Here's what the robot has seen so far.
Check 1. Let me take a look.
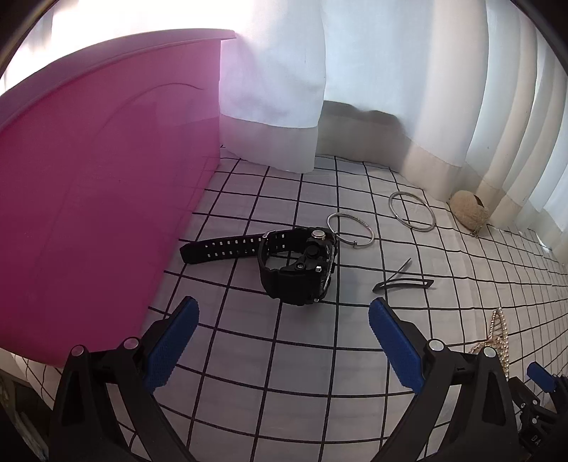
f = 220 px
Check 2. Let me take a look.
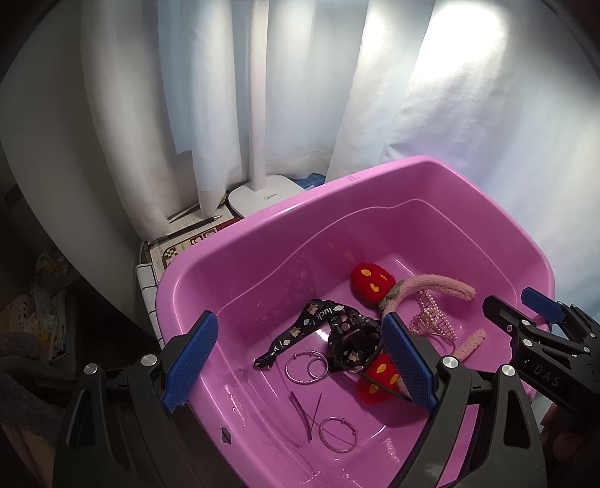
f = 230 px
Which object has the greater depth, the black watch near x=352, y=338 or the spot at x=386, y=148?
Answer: the spot at x=386, y=148
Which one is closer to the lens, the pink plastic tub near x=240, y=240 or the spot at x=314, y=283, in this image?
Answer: the pink plastic tub near x=240, y=240
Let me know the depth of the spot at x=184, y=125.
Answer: around 29.8 centimetres
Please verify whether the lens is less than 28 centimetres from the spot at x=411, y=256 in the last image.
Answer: no
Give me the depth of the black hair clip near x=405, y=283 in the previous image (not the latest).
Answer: around 18.4 centimetres
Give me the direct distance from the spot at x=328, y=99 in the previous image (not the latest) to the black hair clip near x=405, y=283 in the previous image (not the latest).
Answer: around 25.6 centimetres
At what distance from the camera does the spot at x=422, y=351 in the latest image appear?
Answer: around 7.5 centimetres
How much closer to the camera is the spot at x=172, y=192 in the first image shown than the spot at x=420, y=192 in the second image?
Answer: 11.5 centimetres
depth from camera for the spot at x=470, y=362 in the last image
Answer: around 20.6 centimetres
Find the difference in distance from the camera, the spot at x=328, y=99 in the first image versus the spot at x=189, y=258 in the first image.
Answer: around 7.3 centimetres
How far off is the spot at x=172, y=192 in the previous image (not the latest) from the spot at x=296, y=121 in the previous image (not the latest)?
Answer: around 15.8 centimetres
